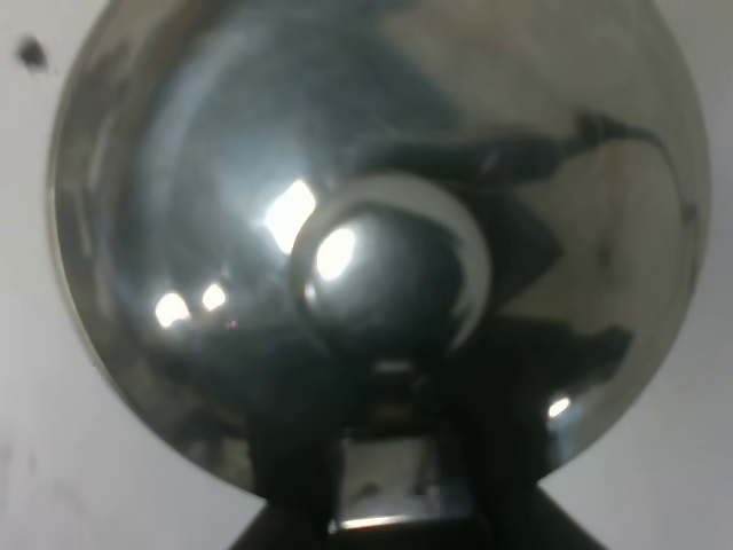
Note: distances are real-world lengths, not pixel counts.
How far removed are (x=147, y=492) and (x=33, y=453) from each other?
4.3 cm

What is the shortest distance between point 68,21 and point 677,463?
30.2cm

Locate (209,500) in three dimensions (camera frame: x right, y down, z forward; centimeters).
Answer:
(-6.2, 8.7, 27.3)

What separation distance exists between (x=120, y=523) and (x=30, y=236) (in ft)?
0.368

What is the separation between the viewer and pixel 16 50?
0.239 m

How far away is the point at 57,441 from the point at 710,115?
0.287 metres

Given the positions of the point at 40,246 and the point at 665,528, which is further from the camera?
the point at 665,528

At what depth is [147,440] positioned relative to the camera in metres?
0.265

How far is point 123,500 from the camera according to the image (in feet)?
0.874

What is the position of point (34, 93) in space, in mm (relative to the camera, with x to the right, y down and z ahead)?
(-114, -62, 240)

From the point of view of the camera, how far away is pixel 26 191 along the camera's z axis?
244mm

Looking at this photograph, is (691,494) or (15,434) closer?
(15,434)

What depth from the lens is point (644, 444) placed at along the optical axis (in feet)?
1.010

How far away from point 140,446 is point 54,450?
3.0 cm

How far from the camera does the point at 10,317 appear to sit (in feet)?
0.818

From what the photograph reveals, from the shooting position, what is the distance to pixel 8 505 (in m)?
0.259

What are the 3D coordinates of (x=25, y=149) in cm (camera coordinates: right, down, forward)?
(-11.8, -4.4, 24.2)

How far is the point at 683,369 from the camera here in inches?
12.06

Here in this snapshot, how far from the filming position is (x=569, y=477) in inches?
11.87

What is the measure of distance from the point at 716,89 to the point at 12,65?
269 mm
